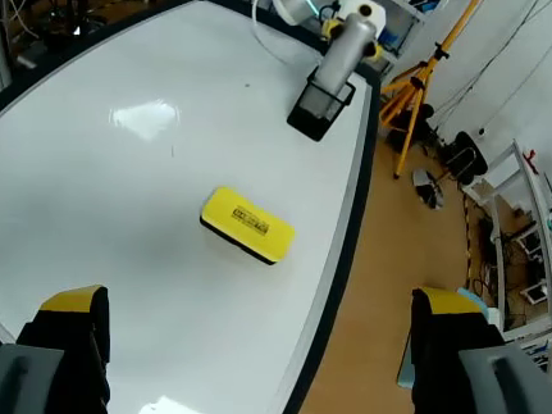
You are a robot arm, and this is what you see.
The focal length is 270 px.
Looking at the eraser at column 247, row 224 and the spot at pixel column 304, row 180, the one further back is the spot at pixel column 304, row 180.
Measured in 3D, the distance from the spot at pixel column 83, row 236 to the eraser at column 247, row 224 is 19.7 cm.
The nearer to the camera, of the spot at pixel column 83, row 236 and the spot at pixel column 158, row 103, is the spot at pixel column 83, row 236.
From where the picture was taken, the spot at pixel column 475, row 181 is about 216.4 cm away.
From the lens, the spot at pixel column 196, row 124 is about 38.9 cm away.
In the depth comparison of the spot at pixel column 281, row 397 and the spot at pixel column 112, row 136, the closer one is the spot at pixel column 281, row 397.
Straight-line distance, the spot at pixel column 281, row 397 to the spot at pixel column 304, row 180: 30.8 cm.
